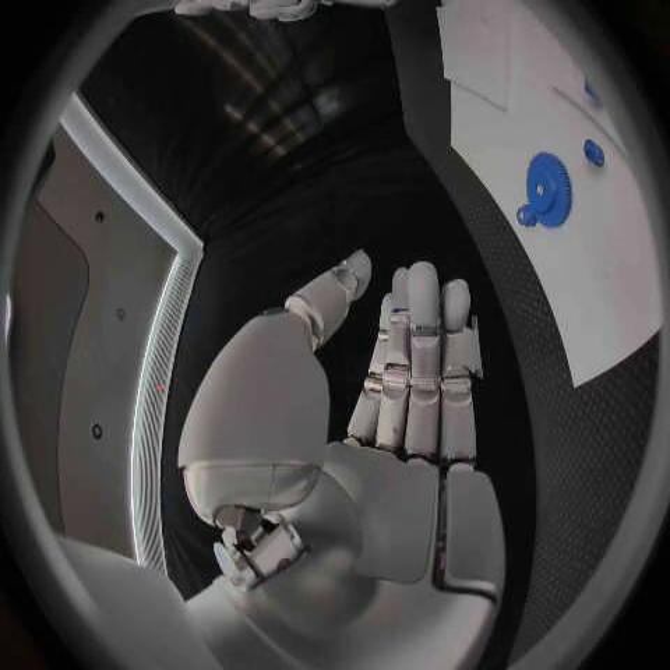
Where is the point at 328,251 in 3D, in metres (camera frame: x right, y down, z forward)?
(-0.040, -0.298, 0.820)

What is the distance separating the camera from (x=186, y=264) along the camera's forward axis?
1.139m

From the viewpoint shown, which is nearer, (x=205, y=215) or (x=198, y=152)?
(x=198, y=152)

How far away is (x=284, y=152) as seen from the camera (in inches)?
39.45

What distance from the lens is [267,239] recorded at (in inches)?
39.75

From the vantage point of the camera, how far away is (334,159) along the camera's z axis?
1.026 m

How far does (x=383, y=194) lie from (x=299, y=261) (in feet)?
1.598

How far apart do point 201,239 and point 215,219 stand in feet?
0.569

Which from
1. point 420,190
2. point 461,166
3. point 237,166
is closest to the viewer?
point 461,166

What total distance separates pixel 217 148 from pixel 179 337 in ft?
3.480

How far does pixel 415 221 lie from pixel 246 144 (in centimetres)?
108.0

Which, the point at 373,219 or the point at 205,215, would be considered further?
the point at 205,215

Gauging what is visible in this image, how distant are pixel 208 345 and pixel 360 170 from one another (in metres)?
1.188

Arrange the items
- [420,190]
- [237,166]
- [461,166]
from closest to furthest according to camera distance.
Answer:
[461,166], [420,190], [237,166]

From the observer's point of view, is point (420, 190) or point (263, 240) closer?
point (420, 190)

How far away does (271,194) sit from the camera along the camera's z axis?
3.773 ft

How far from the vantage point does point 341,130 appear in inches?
36.81

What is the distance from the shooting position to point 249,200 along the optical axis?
47.53 inches

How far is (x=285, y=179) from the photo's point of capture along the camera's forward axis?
112.5cm

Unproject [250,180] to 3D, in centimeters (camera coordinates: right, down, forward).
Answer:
(-62.3, -88.0, 109.6)

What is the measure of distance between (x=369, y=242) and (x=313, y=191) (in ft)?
1.683

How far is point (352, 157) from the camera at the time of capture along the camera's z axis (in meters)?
0.973

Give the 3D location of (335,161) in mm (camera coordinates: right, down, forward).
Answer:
(-13, -886, 1014)
